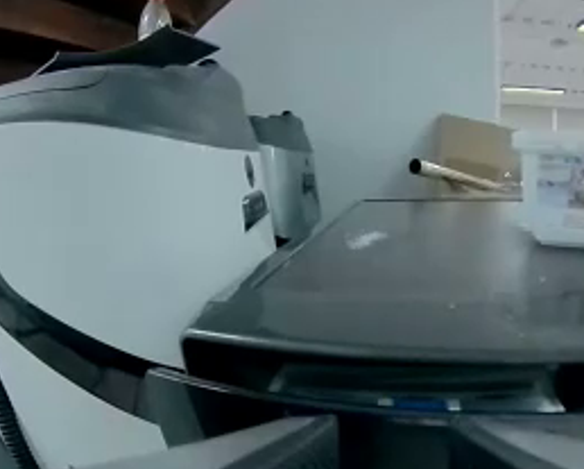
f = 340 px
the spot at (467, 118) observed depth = 133.8 cm
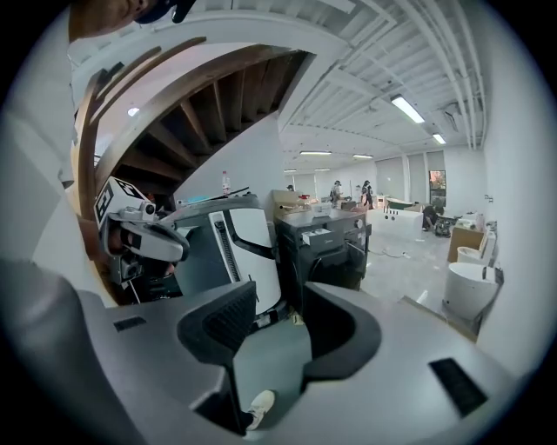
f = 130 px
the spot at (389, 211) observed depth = 284.7 cm
